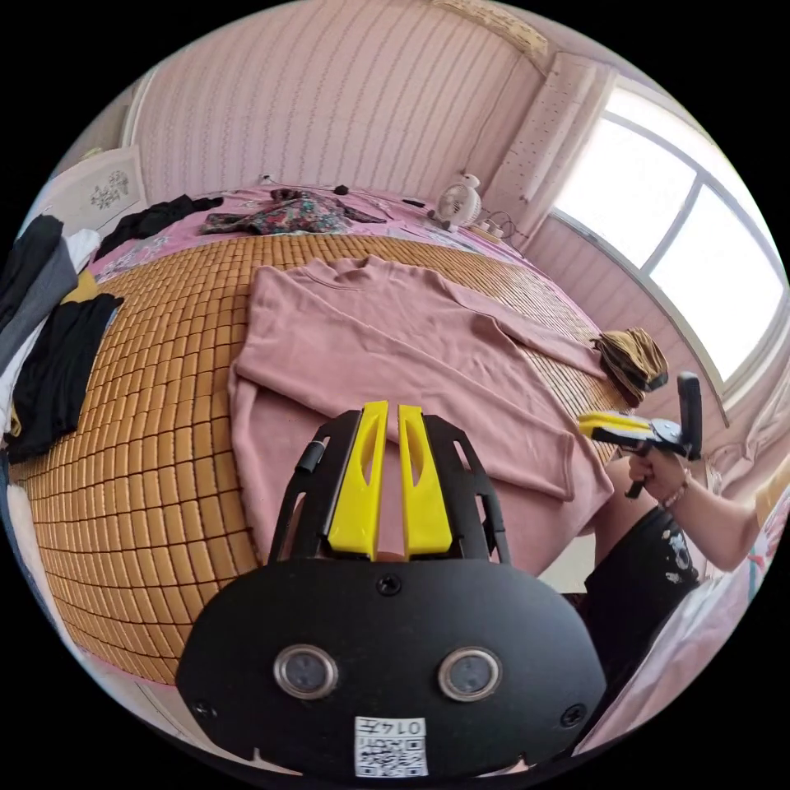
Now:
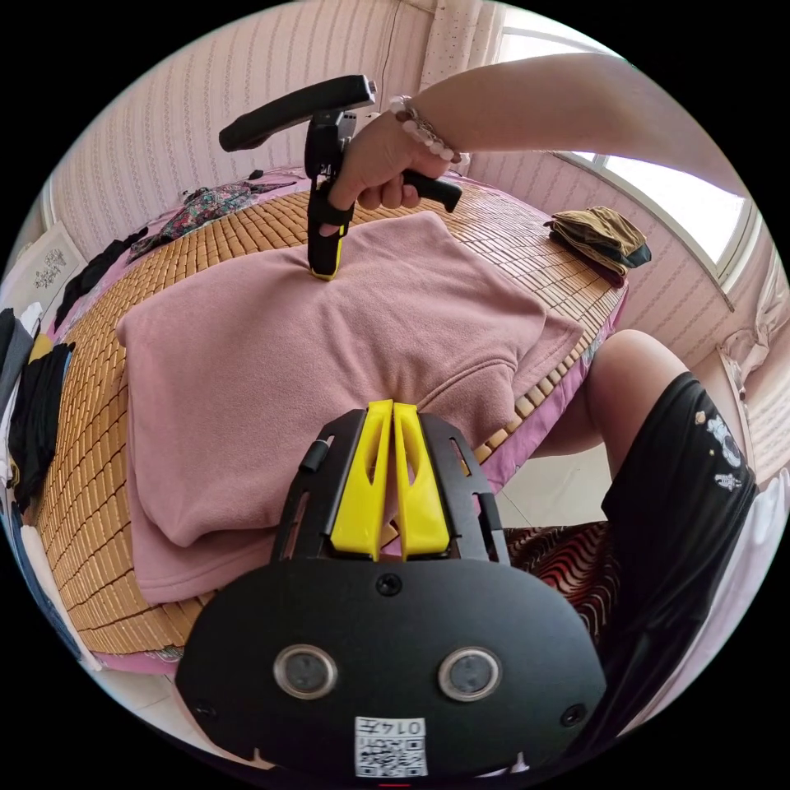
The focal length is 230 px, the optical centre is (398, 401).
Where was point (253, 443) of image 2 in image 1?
hidden
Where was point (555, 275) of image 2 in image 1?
[591, 398]
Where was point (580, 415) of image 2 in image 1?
hidden
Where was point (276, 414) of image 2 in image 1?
hidden
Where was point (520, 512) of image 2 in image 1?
hidden
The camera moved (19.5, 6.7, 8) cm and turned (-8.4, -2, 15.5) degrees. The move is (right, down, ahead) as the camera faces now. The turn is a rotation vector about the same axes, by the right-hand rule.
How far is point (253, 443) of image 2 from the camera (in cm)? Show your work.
Match in image 1: hidden, so can't triangulate
Depth by eye ≈ 17.2 cm
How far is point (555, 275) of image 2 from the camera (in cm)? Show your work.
Match in image 1: (591, 398)
Lens distortion: too large to triangulate
Depth by eye ≈ 46.2 cm
